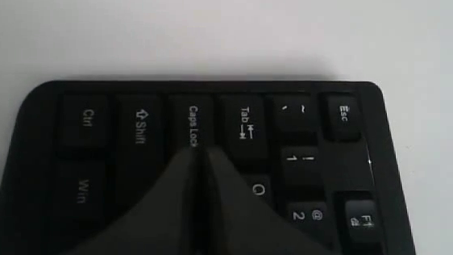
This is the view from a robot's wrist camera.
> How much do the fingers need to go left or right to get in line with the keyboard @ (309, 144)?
It comes to 0.041 meters to the right.
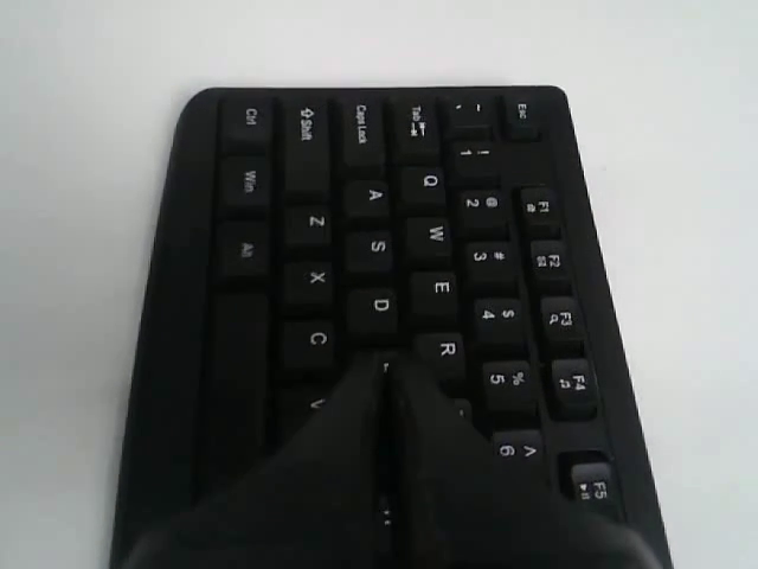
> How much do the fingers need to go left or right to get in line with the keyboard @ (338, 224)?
It comes to 0.013 meters to the left.
